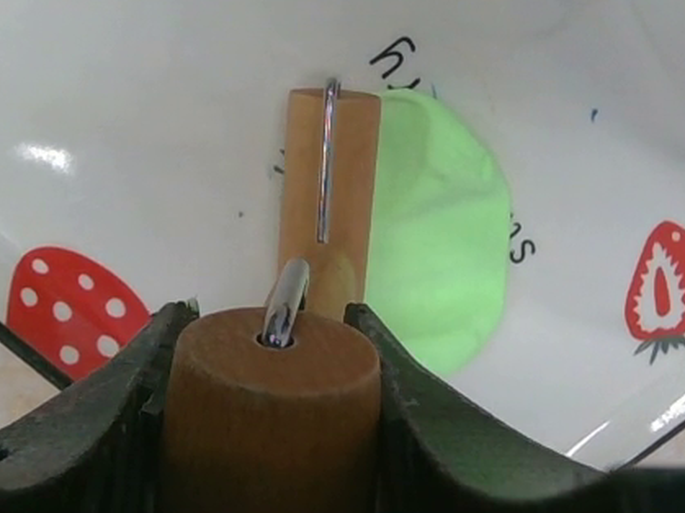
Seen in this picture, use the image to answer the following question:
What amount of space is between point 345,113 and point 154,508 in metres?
0.149

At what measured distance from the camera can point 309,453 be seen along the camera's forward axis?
3.73 inches

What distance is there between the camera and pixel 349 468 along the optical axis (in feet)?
0.325

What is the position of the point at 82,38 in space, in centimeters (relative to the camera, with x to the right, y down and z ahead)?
(-8.1, -6.8, 21.1)

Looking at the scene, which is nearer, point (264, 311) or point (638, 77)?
point (264, 311)

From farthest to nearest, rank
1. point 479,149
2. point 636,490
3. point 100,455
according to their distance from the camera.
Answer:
1. point 479,149
2. point 100,455
3. point 636,490

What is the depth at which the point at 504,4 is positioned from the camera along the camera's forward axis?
0.246 m

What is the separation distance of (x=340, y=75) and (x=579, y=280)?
0.141 metres

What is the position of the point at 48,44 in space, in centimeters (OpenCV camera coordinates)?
(-9.1, -6.6, 20.9)

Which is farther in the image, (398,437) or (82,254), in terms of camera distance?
(82,254)

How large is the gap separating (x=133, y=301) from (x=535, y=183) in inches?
6.30

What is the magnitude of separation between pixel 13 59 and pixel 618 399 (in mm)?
299

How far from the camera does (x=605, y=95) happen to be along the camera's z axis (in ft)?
0.899

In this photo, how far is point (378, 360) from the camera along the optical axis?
107mm

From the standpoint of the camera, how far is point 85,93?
21.9 cm

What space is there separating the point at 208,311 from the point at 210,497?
0.562ft

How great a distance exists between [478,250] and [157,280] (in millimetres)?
124

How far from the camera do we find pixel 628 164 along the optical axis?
0.953ft

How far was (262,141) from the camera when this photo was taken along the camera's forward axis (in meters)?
0.242

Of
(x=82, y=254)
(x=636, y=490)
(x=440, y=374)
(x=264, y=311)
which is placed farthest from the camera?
(x=440, y=374)

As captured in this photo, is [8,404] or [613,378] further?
[613,378]

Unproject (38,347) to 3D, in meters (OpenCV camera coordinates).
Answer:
(-0.111, 0.033, 0.250)

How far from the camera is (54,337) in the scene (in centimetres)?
25.0
